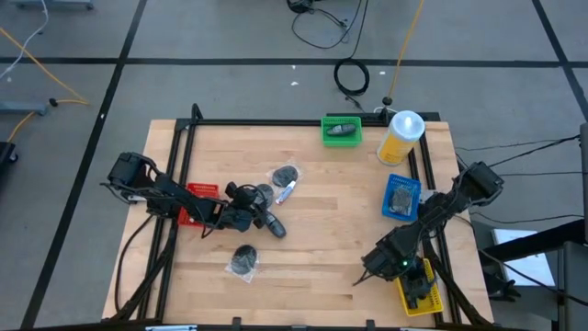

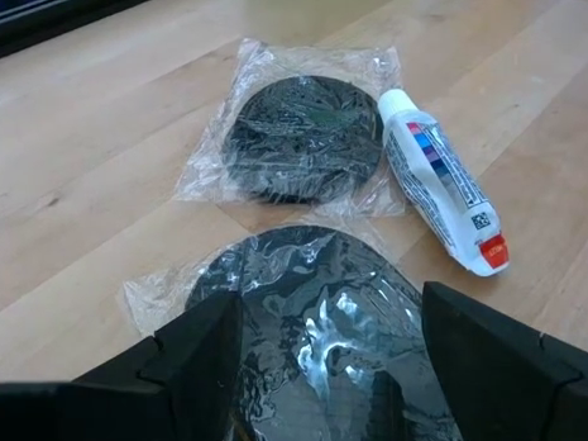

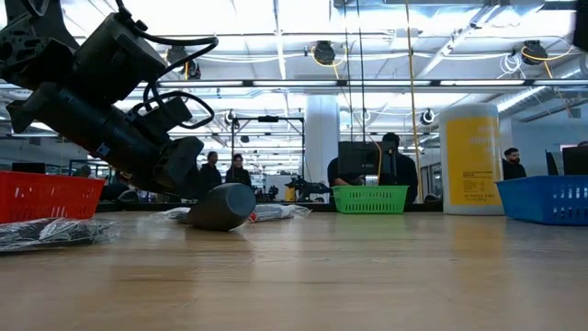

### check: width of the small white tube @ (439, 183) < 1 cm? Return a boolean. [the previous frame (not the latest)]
false

